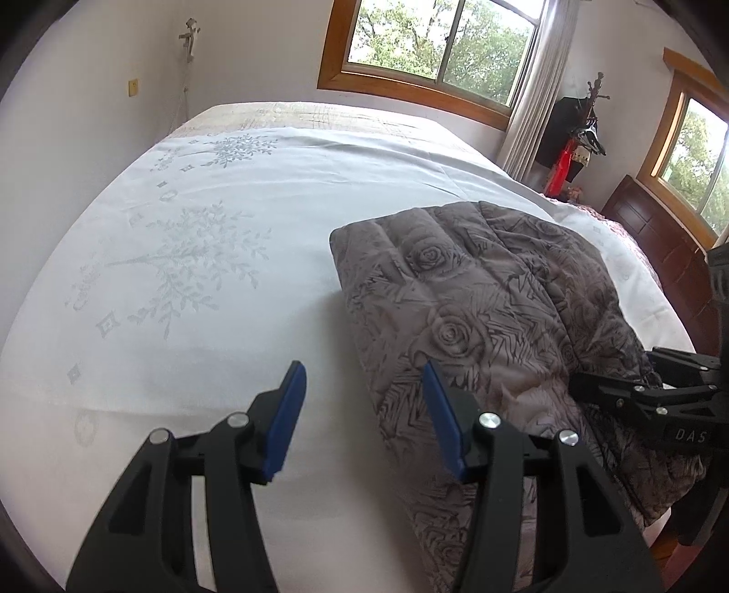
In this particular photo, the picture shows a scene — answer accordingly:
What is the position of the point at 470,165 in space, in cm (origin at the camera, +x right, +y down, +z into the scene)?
(24.8, -32.2, 57.7)

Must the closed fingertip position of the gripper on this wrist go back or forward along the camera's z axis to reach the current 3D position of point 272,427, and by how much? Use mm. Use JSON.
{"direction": "back", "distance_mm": 55}

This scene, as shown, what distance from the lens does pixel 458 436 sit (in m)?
0.073

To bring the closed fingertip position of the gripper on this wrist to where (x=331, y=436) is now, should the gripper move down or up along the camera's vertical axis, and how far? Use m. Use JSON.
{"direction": "down", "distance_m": 0.047}

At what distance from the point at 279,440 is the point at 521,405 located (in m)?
0.107

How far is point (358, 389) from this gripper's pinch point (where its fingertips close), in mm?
59

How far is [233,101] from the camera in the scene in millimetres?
1269

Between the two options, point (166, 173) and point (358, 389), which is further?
point (166, 173)

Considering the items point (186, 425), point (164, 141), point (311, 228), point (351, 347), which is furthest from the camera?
point (164, 141)

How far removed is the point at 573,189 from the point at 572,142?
19.44 inches

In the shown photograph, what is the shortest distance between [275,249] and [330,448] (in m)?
0.195

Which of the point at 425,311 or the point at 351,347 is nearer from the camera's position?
the point at 425,311

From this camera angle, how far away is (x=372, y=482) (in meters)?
0.140

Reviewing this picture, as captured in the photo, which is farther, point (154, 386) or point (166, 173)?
point (166, 173)

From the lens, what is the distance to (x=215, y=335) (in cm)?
19.5

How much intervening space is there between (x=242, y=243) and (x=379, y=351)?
0.667 ft

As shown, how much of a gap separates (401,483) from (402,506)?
39 millimetres

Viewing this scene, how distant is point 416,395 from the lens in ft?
0.408

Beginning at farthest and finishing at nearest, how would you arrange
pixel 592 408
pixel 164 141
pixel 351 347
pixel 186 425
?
pixel 164 141 → pixel 351 347 → pixel 186 425 → pixel 592 408

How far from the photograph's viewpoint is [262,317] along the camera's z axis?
8.33 inches

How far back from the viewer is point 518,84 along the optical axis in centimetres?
144.1

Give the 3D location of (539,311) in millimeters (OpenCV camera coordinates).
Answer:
(102, 6, 143)

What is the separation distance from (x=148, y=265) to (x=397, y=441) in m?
0.286

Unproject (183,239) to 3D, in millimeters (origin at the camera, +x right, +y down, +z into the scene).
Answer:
(-204, -70, 262)

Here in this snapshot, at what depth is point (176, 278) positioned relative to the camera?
0.739 ft

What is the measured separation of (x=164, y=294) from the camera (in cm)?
21.1

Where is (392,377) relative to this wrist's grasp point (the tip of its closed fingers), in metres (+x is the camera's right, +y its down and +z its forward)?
(0.013, 0.003, 0.004)
